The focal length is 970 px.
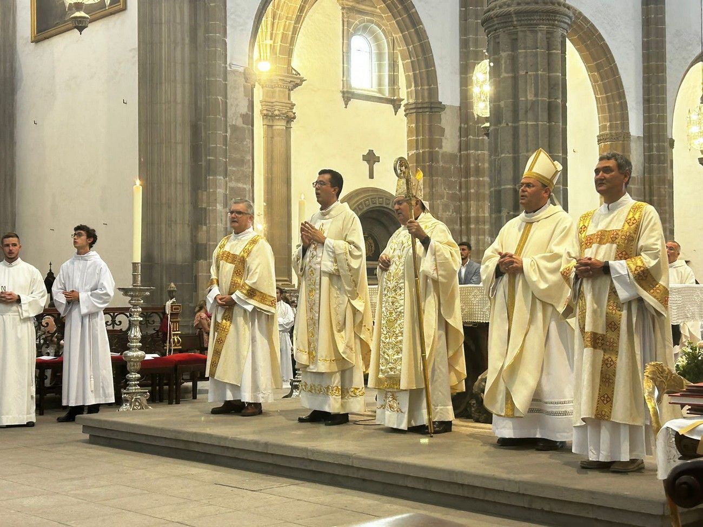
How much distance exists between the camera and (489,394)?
5688mm

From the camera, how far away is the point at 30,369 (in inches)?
340

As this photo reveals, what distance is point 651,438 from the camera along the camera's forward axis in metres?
4.95

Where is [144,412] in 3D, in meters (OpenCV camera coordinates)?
(-1.67, 1.20, 7.80)

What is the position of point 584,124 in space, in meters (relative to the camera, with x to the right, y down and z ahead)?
(4.96, -2.96, 20.66)

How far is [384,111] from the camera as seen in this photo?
22828mm

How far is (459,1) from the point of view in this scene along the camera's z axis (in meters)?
17.6

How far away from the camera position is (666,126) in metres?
18.7

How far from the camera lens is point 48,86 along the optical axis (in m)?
15.5

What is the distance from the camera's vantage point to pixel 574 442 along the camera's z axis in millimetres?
5098

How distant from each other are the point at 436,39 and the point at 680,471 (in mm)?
15154

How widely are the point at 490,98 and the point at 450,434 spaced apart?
12.5 ft

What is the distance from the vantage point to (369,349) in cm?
705

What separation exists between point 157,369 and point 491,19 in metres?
4.73

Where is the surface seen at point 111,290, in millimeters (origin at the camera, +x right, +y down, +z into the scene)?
(-2222, 251, 8977)

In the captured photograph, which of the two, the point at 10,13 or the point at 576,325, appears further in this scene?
the point at 10,13

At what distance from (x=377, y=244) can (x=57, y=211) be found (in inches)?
344

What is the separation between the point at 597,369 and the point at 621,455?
44 cm

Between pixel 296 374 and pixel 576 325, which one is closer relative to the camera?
pixel 576 325

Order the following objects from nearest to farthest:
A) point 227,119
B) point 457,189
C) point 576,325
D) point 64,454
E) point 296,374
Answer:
point 576,325
point 64,454
point 296,374
point 227,119
point 457,189

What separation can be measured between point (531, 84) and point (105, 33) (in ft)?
25.1

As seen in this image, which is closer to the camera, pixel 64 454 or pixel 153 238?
pixel 64 454

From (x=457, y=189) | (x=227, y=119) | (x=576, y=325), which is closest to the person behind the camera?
(x=576, y=325)
